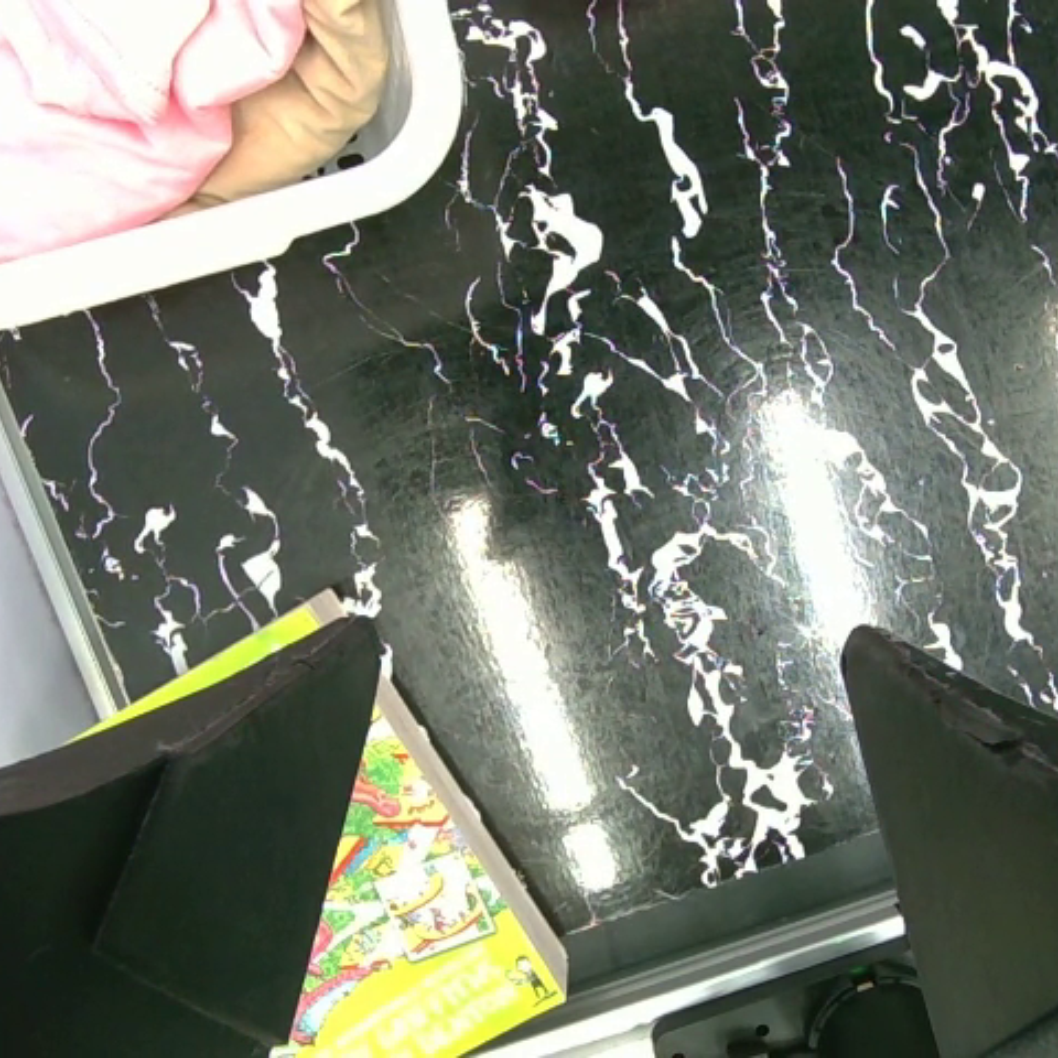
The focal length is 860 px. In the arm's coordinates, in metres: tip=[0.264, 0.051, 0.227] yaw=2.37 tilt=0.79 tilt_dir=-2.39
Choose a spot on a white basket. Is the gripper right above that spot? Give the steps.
White basket: at (406, 142)
Going straight down, the gripper lands at: (590, 543)
Offset right in the picture ≈ -0.056 m
Offset up in the picture ≈ 0.125 m
Picture right, in the arm's axes = (cos(yaw), sin(yaw)) = (cos(2.37), sin(2.37)) = (-0.717, 0.697)
Picture up, in the arm's axes = (-sin(yaw), cos(yaw)) = (-0.697, -0.717)
Move = offset right · picture right + offset up · picture up = -0.056 · (-0.717, 0.697) + 0.125 · (-0.697, -0.717) = (-0.047, -0.129) m
New position = tip + move = (0.264, 0.051) + (-0.047, -0.129) = (0.217, -0.078) m
Length of the move = √((-0.047)² + (-0.129)²) = 0.137 m
Lined up (within 0.02 m)? 0.137 ≥ 0.02, so no
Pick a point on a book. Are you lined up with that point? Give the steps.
Book: at (435, 953)
Going straight down, the gripper lands at: (590, 543)
Offset right in the picture ≈ -0.062 m
Offset up in the picture ≈ -0.169 m
Picture right, in the arm's axes = (cos(yaw), sin(yaw)) = (cos(2.37), sin(2.37)) = (-0.717, 0.697)
Picture up, in the arm's axes = (-sin(yaw), cos(yaw)) = (-0.697, -0.717)
Move = offset right · picture right + offset up · picture up = -0.062 · (-0.717, 0.697) + (-0.169) · (-0.697, -0.717) = (0.162, 0.078) m
New position = tip + move = (0.264, 0.051) + (0.162, 0.078) = (0.426, 0.129) m
Length of the move = √(0.162² + 0.078²) = 0.180 m
Lined up (within 0.02 m)? 0.180 ≥ 0.02, so no
